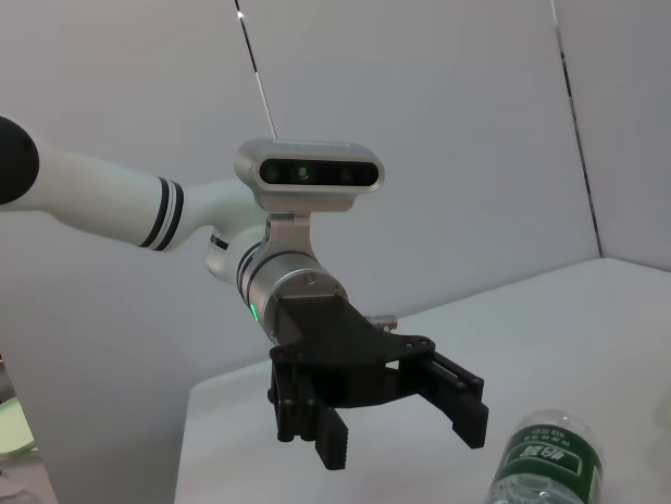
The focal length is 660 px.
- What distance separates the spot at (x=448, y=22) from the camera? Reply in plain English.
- Around 856 mm.
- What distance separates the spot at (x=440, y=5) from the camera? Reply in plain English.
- Around 851 mm.
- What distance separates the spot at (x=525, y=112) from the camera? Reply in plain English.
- Around 893 mm.
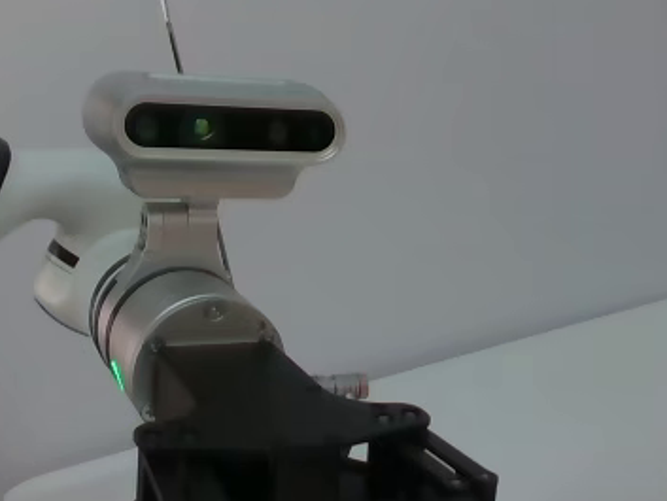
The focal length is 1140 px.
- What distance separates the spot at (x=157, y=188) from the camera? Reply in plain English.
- Around 396 mm.
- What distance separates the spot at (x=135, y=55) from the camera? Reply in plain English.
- Around 839 mm.
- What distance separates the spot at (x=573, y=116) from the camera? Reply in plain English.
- Around 923 mm.
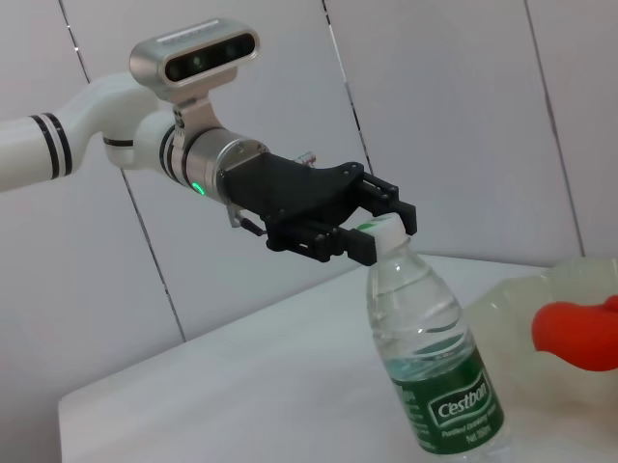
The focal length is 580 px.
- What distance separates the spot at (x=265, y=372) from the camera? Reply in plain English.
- Around 694 mm.
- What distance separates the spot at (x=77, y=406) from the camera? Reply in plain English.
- Around 779 mm.
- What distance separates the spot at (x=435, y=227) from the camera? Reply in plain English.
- Around 944 mm.
